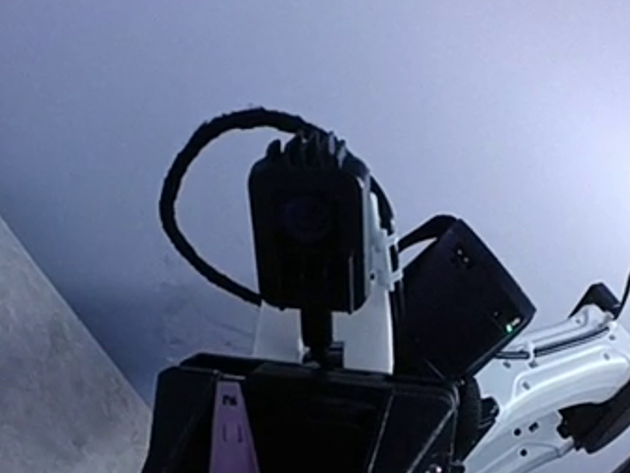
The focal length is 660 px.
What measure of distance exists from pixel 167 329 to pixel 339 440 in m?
0.593

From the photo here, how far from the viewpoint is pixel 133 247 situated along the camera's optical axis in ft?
2.513

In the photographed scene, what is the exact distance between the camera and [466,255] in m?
0.280

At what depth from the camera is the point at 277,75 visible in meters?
0.748

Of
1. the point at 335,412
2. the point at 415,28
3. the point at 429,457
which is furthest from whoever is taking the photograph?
the point at 415,28

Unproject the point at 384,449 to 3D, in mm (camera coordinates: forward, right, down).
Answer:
(185, 21, 61)

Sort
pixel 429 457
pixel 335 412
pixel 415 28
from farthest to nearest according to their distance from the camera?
pixel 415 28 → pixel 335 412 → pixel 429 457

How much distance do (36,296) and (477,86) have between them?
1.774 ft

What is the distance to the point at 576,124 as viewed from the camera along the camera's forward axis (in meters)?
0.740

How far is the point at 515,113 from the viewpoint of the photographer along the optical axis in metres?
0.742

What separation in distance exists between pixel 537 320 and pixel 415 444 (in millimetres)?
619

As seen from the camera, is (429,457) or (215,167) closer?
(429,457)

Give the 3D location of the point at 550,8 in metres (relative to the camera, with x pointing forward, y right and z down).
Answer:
(0.731, 0.287, -0.272)

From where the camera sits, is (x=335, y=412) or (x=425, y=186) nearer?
(x=335, y=412)

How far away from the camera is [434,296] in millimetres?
282

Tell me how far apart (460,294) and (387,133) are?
1.610 ft

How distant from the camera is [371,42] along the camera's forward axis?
74.2cm

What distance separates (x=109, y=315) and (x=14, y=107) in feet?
0.955

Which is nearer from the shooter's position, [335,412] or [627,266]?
[335,412]

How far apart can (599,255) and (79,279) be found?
2.072 ft

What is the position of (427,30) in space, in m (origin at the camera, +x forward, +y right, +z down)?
(0.739, 0.134, -0.237)

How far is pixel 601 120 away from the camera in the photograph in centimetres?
73.8

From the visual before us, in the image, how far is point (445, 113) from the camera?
2.444 ft
